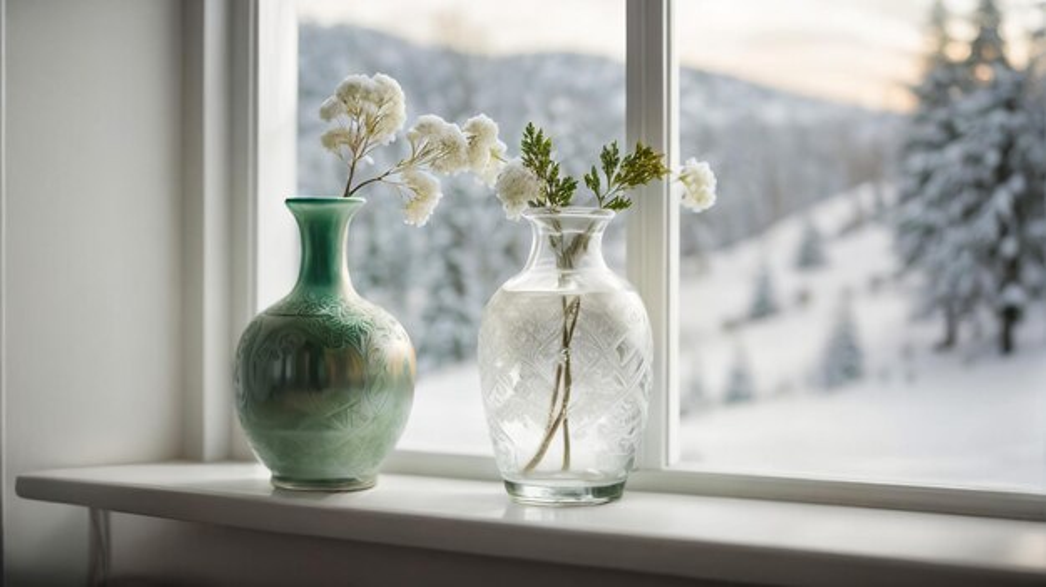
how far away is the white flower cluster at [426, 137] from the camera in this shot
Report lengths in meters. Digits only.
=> 1.45
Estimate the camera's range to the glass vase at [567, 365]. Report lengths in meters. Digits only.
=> 1.36
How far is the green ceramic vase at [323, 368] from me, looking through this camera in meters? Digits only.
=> 1.42
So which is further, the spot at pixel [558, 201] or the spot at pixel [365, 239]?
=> spot at pixel [365, 239]
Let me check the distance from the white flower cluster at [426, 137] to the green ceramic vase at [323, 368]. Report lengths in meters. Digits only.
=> 0.22
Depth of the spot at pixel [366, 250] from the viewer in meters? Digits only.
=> 1.76
